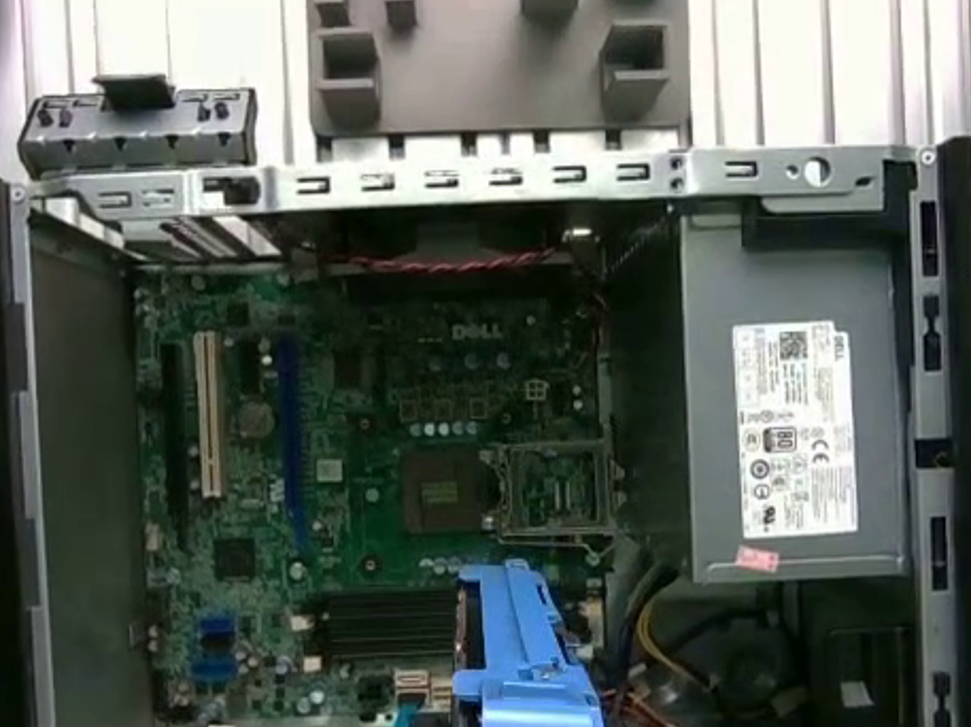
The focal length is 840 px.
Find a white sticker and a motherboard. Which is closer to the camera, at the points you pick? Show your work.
White sticker: at (793, 368), depth: about 30.5 cm
Motherboard: at (358, 436), depth: about 44.5 cm
Compare the depths: 30.5 < 44.5
Closer: white sticker
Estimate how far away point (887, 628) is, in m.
0.31
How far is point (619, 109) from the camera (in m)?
0.45
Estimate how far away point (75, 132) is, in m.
0.33
